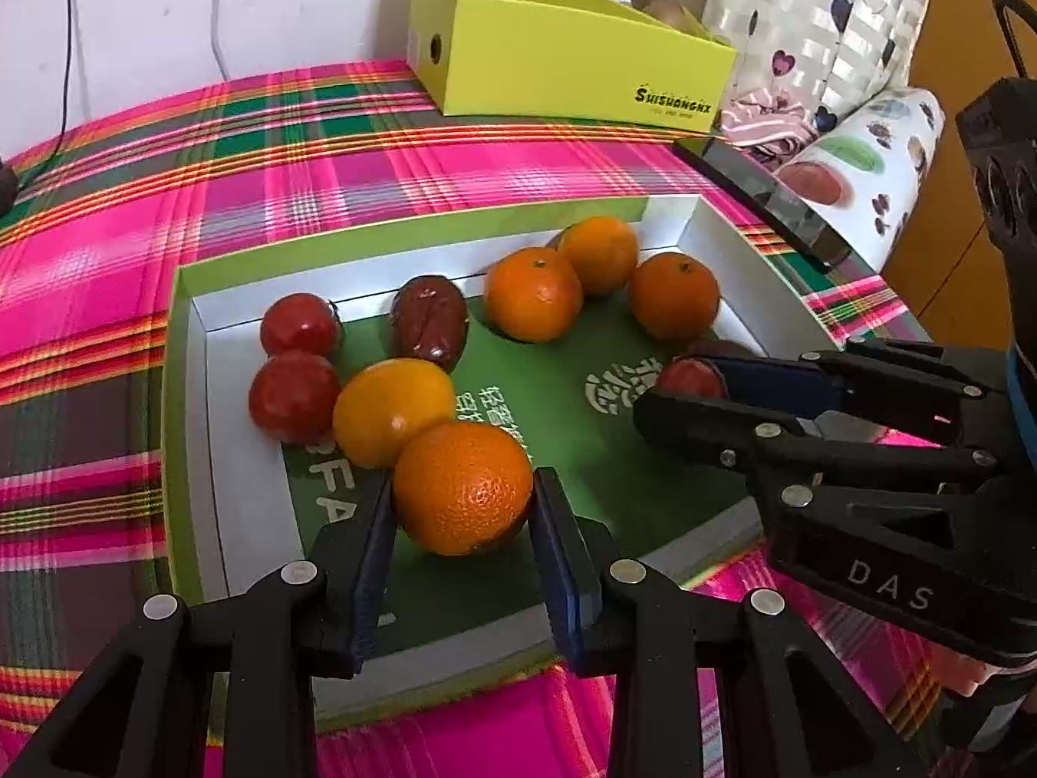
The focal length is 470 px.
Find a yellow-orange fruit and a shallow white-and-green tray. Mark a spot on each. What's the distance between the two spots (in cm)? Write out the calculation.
Yellow-orange fruit: pixel (393, 410), depth ≈ 12.1 cm
Shallow white-and-green tray: pixel (197, 376), depth ≈ 14.7 cm
Offset in the image plane ≈ 7.5 cm
Depth offset = 14.7 − 12.1 = 2.6 cm
Total distance = √(offset in the image plane² + depth offset²) = √(7.5² + 2.6²) = 7.9 cm
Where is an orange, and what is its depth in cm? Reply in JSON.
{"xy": [463, 487], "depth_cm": 10.5}
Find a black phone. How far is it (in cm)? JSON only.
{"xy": [761, 196], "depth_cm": 29.0}
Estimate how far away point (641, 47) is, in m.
0.30
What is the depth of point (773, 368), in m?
0.13
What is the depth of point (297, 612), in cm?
6.9
